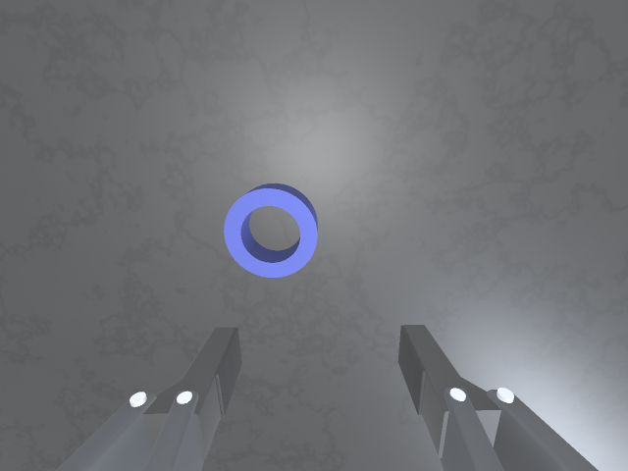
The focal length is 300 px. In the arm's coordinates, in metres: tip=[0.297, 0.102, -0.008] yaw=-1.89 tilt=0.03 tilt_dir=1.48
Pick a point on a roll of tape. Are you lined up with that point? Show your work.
Roll of tape: at (260, 254)
Where the gripper would land: (320, 290)
Error right in the image ≈ -0.034 m
Error up in the image ≈ 0.030 m
Image right, in the arm's axes = (cos(yaw), sin(yaw)) = (cos(-1.89), sin(-1.89)) = (-0.314, -0.949)
Image up, in the arm's axes = (-sin(yaw), cos(yaw)) = (0.949, -0.314)
Move = error right · image right + error up · image up = -0.034 · (-0.314, -0.949) + 0.030 · (0.949, -0.314) = (0.039, 0.023) m
New position = tip + move = (0.297, 0.102) + (0.039, 0.023) = (0.336, 0.125) m
Distance to move = √(0.039² + 0.023²) = 0.045 m
Lined up (within 0.02 m)? 0.045 ≥ 0.02, so no
